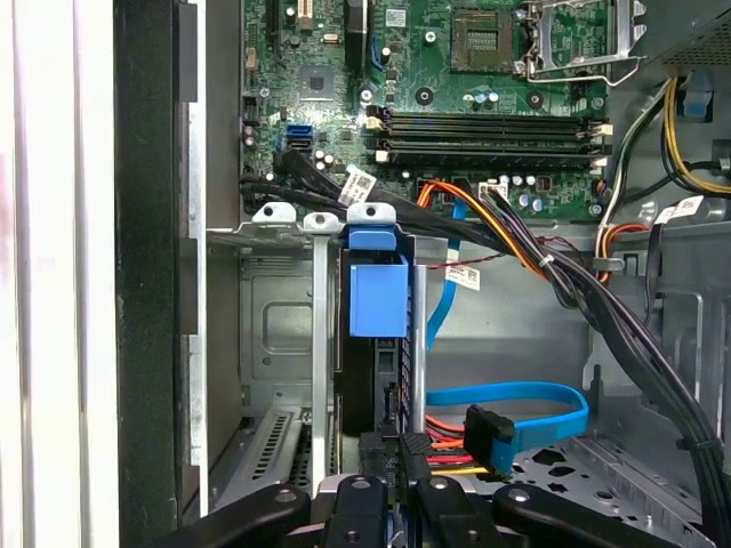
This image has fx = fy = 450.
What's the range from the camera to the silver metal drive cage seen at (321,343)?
16.6 centimeters.
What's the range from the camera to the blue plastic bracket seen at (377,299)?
16.4 centimeters.
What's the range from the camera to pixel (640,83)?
30.7 centimeters.
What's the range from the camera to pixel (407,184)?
29.9 centimeters.
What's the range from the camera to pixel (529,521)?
9.4 centimeters.
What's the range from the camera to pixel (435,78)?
30.2 centimeters.
